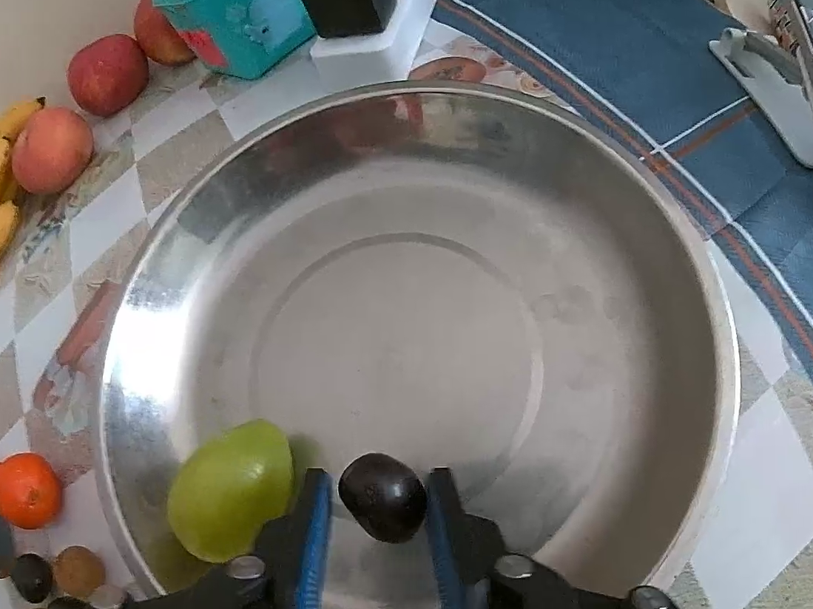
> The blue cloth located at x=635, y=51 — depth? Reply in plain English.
The range from the camera to the blue cloth located at x=635, y=51 is 18.3 centimeters.
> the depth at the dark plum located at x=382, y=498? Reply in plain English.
Looking through the camera, the dark plum located at x=382, y=498 is about 11.4 centimeters away.
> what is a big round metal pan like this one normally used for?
it's normally used for holding, mixing or serving food.
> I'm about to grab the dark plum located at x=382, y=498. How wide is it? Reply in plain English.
A grasp on the dark plum located at x=382, y=498 requires a jaw opening of about 2.6 centimeters.
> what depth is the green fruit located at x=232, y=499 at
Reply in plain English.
The green fruit located at x=232, y=499 appears at a camera distance of 13.6 centimeters.
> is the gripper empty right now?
no, it's holding something dark
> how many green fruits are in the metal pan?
there is one green fruit in the pan.
